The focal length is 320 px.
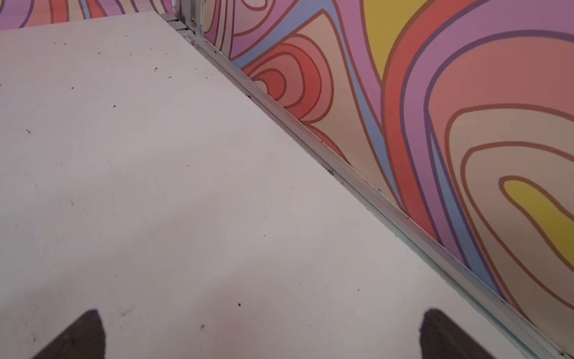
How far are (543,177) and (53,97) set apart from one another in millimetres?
419

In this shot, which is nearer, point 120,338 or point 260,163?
point 120,338

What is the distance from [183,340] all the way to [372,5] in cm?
28.1

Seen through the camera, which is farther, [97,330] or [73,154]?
[73,154]

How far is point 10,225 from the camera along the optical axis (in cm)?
21.2

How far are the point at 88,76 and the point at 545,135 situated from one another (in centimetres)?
40.9

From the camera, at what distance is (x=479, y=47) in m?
0.23

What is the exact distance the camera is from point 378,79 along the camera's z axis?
0.993 ft

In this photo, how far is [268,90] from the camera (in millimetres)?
427

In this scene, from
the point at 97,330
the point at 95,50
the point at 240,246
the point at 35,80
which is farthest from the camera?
the point at 95,50

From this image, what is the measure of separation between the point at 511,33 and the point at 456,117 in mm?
67

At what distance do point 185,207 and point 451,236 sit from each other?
0.24 meters

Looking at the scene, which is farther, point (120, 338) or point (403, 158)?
point (403, 158)

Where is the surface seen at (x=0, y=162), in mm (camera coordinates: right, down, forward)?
(-224, -13, 240)

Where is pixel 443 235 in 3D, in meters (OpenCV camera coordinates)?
(0.146, 0.047, 0.318)

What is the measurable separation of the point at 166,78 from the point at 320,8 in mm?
186

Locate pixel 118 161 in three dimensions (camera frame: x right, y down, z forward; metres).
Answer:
(-0.144, -0.015, 0.267)

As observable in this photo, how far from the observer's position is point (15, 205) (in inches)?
8.70

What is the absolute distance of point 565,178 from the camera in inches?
9.03

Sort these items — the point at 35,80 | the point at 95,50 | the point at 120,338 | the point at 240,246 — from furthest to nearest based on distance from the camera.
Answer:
the point at 95,50
the point at 35,80
the point at 240,246
the point at 120,338

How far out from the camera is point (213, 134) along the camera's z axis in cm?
31.6

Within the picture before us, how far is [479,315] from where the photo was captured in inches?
10.15

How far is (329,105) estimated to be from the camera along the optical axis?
1.179ft
